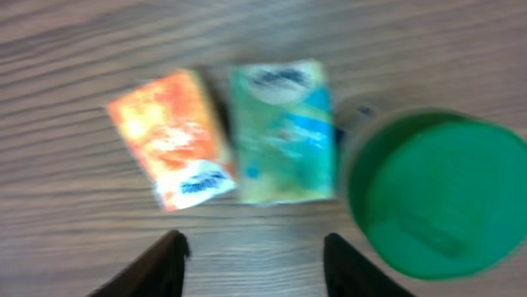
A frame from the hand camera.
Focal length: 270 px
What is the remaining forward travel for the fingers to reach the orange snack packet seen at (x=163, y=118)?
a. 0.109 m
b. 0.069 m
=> b
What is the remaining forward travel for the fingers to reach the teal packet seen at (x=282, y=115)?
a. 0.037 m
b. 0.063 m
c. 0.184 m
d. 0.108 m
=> b
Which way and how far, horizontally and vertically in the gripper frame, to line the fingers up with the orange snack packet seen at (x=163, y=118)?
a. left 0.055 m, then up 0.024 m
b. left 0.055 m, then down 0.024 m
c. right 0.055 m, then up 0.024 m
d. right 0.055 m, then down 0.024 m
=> a
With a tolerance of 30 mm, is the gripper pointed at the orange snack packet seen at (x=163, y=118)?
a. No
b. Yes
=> a
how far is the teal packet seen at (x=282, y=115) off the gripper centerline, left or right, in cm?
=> right 1.1 cm
